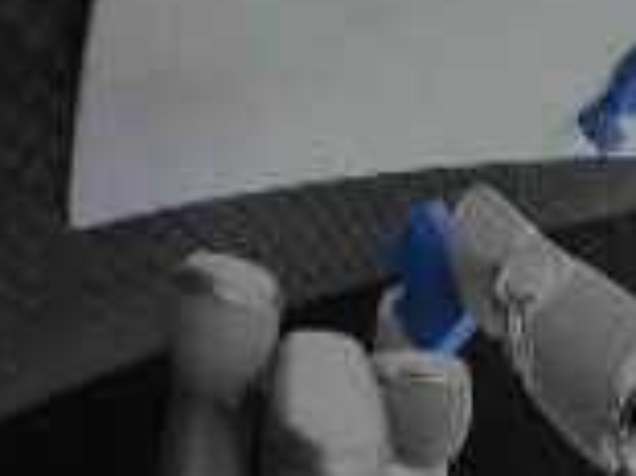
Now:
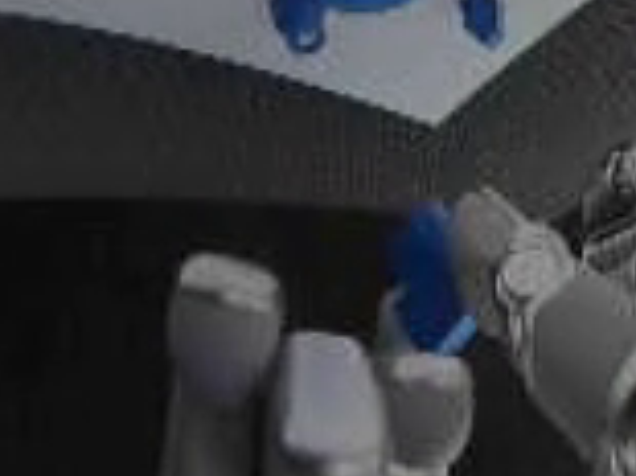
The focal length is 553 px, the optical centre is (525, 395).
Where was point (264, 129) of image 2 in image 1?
[536, 188]
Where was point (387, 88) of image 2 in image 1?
[628, 138]
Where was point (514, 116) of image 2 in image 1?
out of view
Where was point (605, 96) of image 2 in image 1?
out of view
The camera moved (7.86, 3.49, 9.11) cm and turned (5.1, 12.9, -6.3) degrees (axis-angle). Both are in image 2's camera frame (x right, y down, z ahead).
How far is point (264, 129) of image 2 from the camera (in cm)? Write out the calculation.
In image 1: (536, 188)
Lens distortion: too large to triangulate
Depth by eye: about 26.7 cm
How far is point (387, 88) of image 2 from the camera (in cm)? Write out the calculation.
In image 1: (628, 138)
Lens distortion: too large to triangulate
Depth by eye: about 28.9 cm
